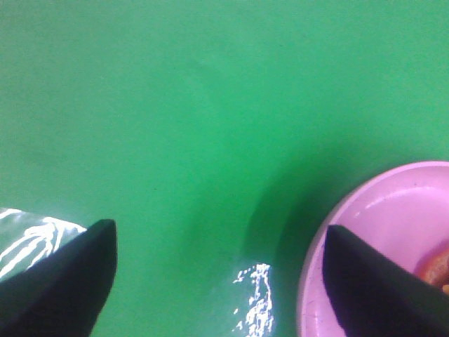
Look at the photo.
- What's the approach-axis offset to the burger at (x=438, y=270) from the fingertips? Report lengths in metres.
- Roughly 0.104 metres ahead of the tips.
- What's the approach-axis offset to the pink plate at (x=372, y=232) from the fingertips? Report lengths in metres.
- Roughly 0.112 metres ahead of the tips.
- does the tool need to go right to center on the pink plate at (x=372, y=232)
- Yes
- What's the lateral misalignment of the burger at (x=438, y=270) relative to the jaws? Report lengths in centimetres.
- It's 15.6 centimetres to the right.
